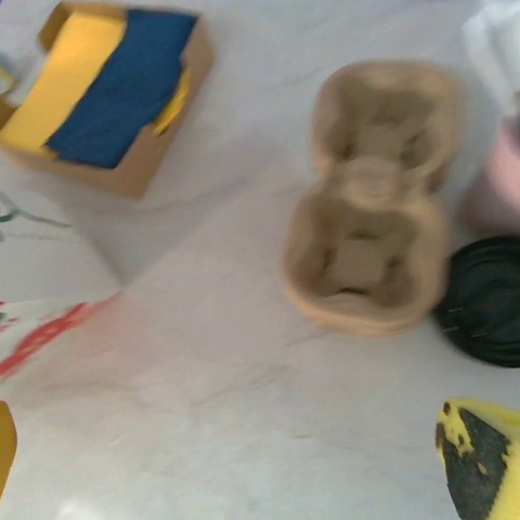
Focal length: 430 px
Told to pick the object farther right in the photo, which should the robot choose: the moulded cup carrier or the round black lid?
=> The round black lid.
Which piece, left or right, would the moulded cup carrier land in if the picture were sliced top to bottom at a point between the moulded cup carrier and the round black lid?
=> Left.
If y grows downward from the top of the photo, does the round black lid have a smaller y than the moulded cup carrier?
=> No.
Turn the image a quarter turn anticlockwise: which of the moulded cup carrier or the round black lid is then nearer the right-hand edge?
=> The round black lid.
